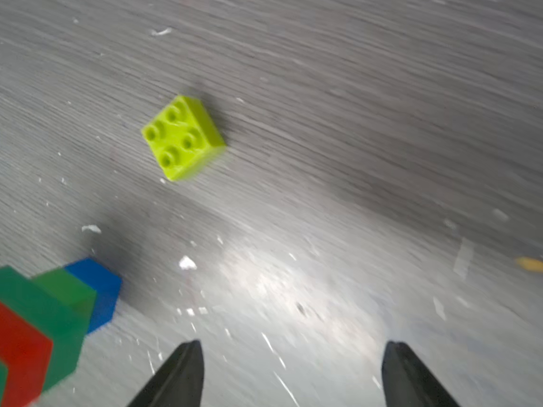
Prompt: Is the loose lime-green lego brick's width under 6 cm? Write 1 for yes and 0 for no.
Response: 1

